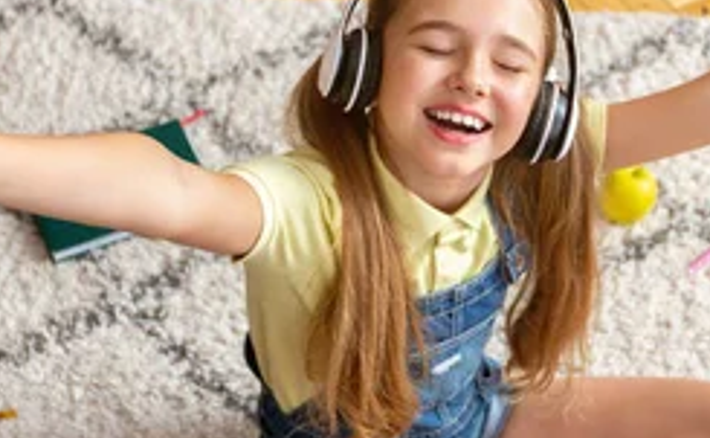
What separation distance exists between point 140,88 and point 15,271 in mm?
292

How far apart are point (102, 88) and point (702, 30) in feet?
2.48

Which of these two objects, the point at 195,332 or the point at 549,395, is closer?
the point at 549,395

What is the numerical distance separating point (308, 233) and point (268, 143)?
2.12 feet

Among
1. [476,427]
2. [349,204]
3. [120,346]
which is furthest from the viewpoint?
[120,346]

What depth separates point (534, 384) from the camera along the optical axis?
135cm

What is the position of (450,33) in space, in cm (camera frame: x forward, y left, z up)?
(110, -7, 14)

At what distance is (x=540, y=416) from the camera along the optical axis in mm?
1378

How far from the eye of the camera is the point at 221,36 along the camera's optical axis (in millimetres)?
1868

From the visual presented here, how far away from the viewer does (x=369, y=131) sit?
117 cm

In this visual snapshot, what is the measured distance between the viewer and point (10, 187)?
937 mm

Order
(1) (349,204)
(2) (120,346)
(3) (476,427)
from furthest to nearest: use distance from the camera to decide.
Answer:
(2) (120,346)
(3) (476,427)
(1) (349,204)

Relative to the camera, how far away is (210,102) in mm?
1806

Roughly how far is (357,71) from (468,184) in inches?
6.3

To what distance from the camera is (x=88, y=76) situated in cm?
184

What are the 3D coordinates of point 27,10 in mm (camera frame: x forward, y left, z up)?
(1907, 414, 264)

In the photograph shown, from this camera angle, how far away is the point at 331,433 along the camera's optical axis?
4.15ft

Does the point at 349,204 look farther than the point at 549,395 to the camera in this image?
No

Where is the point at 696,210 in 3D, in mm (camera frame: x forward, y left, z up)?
(1696, -400, 11)

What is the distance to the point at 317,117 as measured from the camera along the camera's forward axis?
3.83 feet

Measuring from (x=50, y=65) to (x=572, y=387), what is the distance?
83 centimetres

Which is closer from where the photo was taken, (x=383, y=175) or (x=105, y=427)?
(x=383, y=175)

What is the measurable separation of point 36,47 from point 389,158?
2.73 feet
